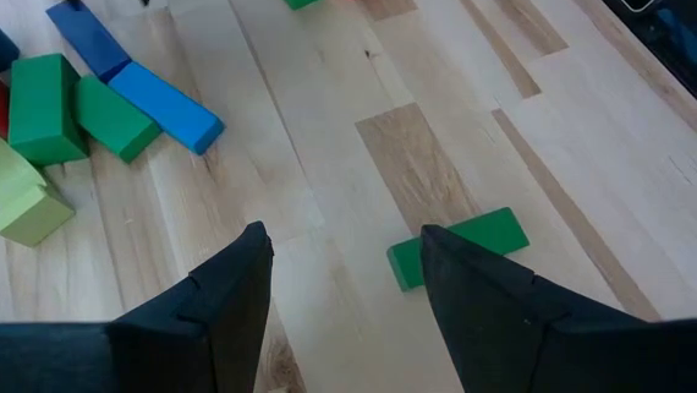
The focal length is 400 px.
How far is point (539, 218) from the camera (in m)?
0.24
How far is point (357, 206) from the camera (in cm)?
23.8
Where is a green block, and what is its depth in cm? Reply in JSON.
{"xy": [116, 124], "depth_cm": 23.9}
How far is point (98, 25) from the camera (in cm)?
27.1
